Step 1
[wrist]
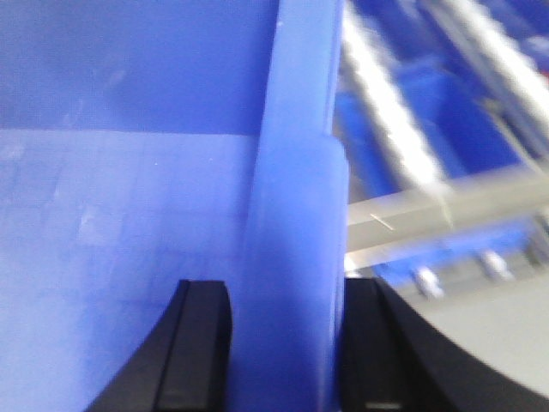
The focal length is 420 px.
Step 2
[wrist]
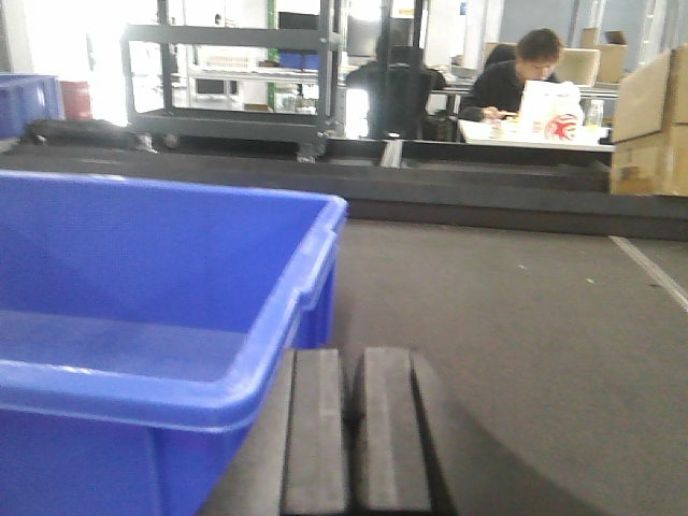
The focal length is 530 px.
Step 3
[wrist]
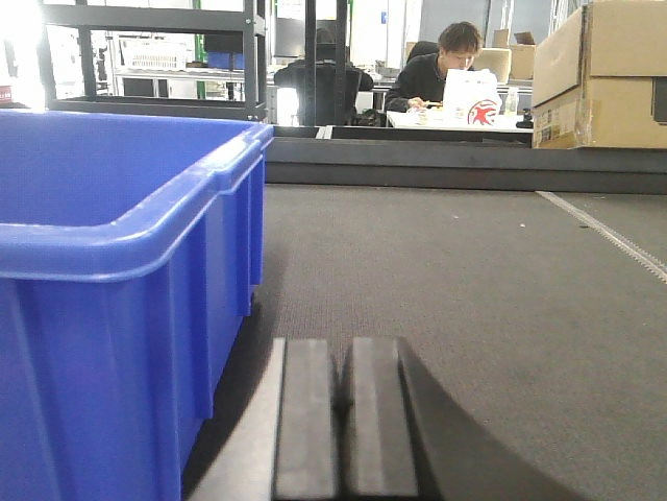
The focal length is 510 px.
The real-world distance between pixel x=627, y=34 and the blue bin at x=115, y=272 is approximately 39 inches.
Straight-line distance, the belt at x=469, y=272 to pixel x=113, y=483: 18 inches.
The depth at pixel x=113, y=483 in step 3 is 9 inches.
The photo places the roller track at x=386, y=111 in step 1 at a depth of 19 inches.
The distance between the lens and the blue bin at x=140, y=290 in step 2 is 24 inches.
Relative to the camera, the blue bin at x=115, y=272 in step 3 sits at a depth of 7 inches.
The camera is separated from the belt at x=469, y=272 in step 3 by 24 inches.
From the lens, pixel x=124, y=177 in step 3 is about 20 inches away.
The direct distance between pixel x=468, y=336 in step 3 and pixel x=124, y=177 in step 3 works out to 14 inches.
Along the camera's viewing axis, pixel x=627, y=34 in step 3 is 35 inches out.
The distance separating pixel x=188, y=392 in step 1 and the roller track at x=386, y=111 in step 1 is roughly 17 inches.
